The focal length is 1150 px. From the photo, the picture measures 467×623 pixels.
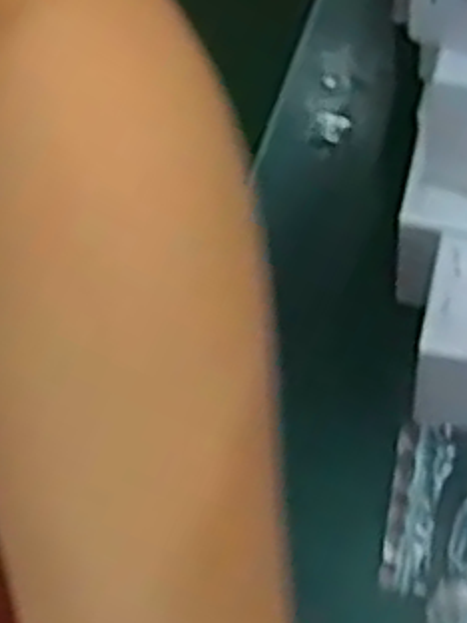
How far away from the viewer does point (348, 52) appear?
757mm

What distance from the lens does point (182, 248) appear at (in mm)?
263

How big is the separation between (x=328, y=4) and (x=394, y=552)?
359mm

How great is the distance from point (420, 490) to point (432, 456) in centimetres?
1.9

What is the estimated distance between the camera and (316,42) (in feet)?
2.48

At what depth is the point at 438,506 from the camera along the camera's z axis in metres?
0.55

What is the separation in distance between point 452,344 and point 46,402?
293 millimetres

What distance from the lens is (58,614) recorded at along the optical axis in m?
0.26

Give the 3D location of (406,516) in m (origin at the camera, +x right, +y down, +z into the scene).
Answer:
(0.084, 0.099, 0.551)

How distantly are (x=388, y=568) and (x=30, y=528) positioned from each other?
300 mm

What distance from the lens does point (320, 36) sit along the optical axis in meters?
0.75

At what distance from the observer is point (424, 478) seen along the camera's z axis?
0.56 meters

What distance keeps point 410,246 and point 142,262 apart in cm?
33.6

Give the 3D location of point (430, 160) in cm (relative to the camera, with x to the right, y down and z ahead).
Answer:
(10.0, -7.6, 58.1)

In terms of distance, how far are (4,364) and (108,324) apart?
1.07 inches

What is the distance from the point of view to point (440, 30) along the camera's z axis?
52.1cm

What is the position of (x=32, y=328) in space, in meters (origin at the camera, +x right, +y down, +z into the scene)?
(-0.045, 0.004, 0.266)

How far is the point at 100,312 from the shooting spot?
26.3 cm
